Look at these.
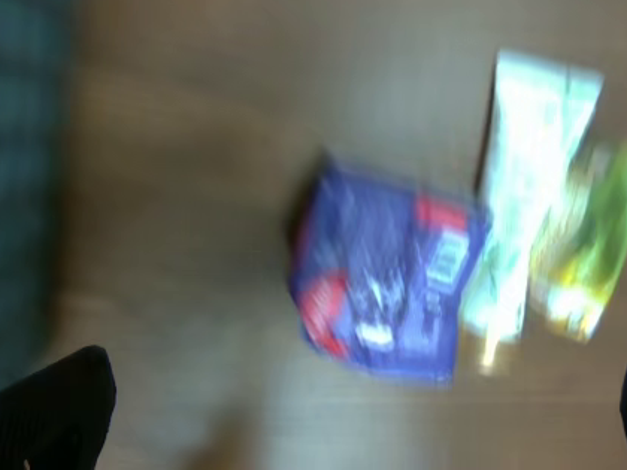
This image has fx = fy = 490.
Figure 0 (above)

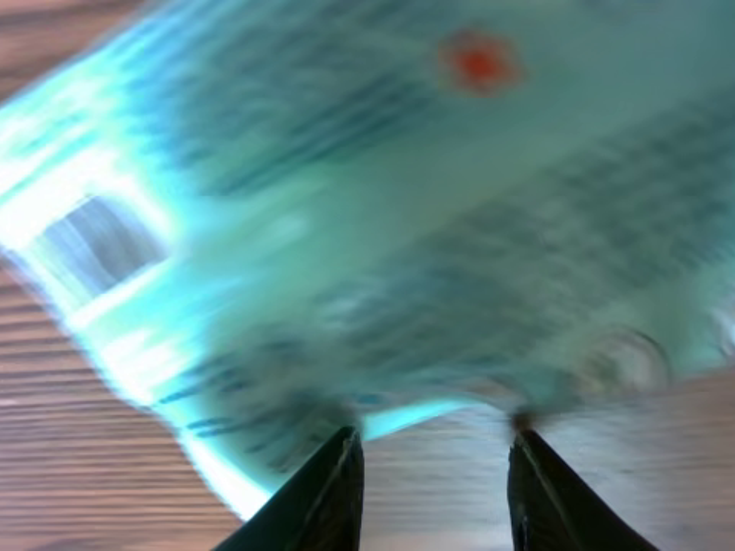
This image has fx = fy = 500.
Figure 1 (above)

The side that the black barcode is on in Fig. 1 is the left.
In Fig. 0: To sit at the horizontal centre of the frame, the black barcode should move left.
